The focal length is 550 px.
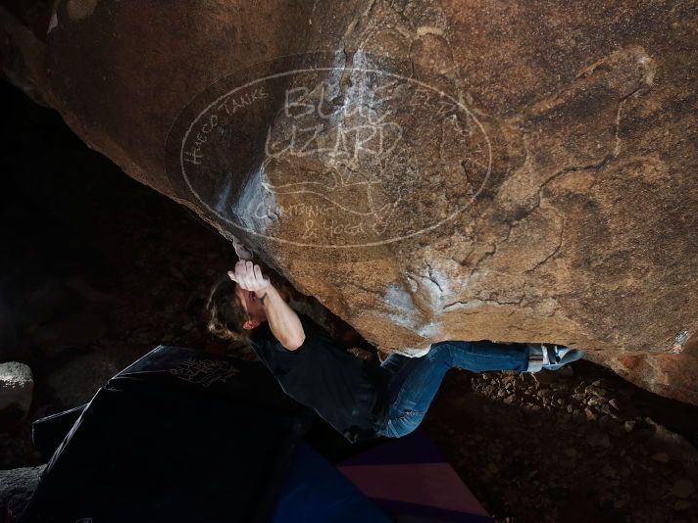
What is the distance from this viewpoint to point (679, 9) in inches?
45.8

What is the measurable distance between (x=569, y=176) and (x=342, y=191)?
53 cm

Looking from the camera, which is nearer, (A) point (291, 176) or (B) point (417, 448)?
(A) point (291, 176)

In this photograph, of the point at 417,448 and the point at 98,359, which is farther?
the point at 98,359

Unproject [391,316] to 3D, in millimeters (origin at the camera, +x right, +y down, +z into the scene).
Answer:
(122, 159, 1580)

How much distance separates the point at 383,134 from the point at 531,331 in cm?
70

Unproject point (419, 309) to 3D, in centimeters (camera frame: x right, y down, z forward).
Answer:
(19, 13, 151)

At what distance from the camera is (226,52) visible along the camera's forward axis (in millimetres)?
1538

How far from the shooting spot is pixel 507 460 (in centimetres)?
248

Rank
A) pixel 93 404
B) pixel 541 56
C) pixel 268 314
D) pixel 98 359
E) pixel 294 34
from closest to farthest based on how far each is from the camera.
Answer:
1. pixel 541 56
2. pixel 294 34
3. pixel 268 314
4. pixel 93 404
5. pixel 98 359

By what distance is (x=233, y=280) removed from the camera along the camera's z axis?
5.76 feet

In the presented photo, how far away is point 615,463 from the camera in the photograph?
7.63ft

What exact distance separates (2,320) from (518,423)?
9.33 feet

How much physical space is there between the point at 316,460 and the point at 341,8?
160 cm

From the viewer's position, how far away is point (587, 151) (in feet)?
4.07

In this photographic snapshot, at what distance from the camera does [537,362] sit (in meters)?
1.87

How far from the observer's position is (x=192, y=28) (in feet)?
5.19

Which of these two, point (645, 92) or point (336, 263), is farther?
point (336, 263)

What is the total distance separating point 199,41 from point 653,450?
232 cm

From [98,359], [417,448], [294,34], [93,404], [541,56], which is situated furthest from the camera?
[98,359]

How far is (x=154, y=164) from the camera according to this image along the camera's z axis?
181 cm

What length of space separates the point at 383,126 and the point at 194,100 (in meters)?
0.66

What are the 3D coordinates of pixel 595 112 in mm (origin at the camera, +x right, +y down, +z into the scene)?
(541, -328, 1218)
